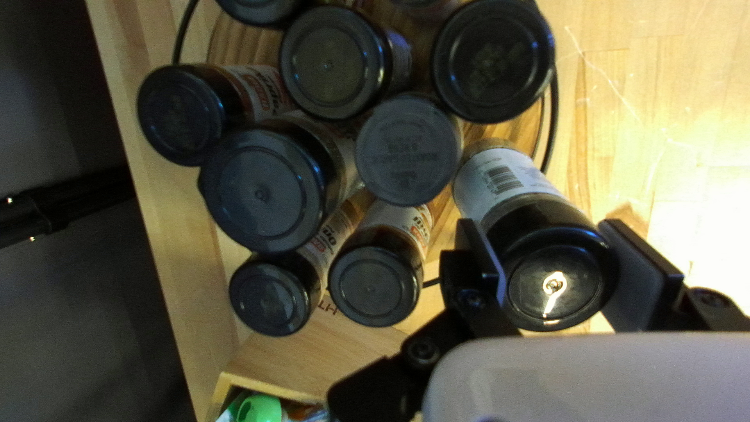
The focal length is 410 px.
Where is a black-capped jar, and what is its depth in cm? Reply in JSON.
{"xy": [345, 58], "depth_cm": 15.9}
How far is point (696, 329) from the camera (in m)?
0.109
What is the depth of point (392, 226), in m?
0.201
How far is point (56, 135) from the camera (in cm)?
46.5
